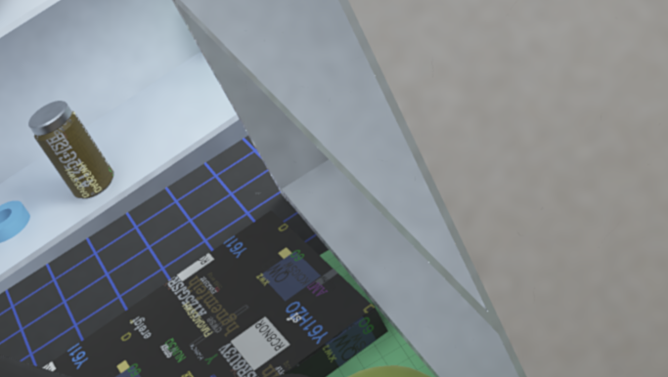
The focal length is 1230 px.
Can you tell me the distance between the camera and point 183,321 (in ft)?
2.25

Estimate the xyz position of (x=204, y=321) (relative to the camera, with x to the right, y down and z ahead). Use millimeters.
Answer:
(-71, 73, 677)

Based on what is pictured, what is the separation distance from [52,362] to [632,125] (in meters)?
0.45

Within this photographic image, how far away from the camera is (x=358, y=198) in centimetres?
72.2

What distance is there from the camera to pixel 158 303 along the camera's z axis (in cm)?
71.0

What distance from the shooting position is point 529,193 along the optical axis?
1.128ft

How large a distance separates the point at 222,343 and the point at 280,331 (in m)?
0.04

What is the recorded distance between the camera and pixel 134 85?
1.81 metres

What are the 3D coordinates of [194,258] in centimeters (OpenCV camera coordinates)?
(-8.7, 4.3, 76.4)

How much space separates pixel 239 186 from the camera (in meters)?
0.81

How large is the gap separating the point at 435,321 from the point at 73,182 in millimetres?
1068

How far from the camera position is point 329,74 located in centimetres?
52.9

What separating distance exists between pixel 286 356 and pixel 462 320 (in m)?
0.09

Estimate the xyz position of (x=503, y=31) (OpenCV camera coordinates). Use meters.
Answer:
(0.044, -0.041, 0.319)

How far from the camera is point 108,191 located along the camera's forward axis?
1617 millimetres

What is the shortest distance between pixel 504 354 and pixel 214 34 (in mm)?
210

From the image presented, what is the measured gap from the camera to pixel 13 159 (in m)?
1.76
